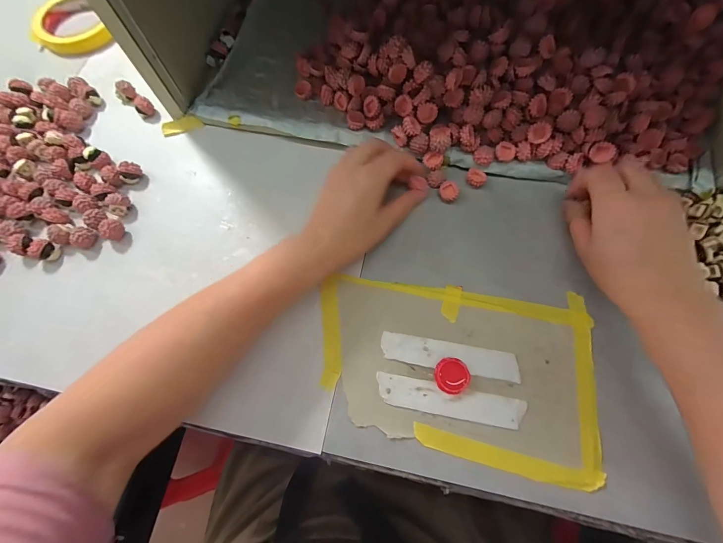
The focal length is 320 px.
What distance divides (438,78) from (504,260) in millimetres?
191

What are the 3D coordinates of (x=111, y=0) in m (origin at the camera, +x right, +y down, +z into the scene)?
(-0.201, -0.218, 0.260)

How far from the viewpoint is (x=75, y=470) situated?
6.98 inches

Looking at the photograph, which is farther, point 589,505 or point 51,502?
point 589,505

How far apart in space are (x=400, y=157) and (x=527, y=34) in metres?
0.178

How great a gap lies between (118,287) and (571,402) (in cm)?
42.0

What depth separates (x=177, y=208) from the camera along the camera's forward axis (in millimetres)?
330

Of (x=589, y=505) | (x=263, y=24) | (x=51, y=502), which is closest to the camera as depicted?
(x=51, y=502)

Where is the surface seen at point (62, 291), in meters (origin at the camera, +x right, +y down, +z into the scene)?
(-0.290, 0.019, 0.312)

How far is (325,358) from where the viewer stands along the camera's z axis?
28.2cm

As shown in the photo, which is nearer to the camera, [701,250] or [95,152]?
[701,250]

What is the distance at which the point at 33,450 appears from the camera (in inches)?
6.97

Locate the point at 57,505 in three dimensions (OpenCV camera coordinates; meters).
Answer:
(-0.156, 0.120, 0.166)

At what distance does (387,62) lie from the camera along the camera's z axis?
0.330 m

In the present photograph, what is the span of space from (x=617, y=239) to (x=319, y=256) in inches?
9.06

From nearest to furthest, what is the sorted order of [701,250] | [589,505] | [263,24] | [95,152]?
[589,505]
[701,250]
[95,152]
[263,24]

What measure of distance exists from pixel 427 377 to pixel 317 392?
0.094 meters

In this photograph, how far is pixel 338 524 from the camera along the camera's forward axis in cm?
34.2

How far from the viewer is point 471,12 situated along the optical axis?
13.24 inches

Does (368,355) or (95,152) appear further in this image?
(95,152)

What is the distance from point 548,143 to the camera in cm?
31.0

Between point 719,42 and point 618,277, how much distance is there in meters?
0.278

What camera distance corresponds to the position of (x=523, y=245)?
1.052ft
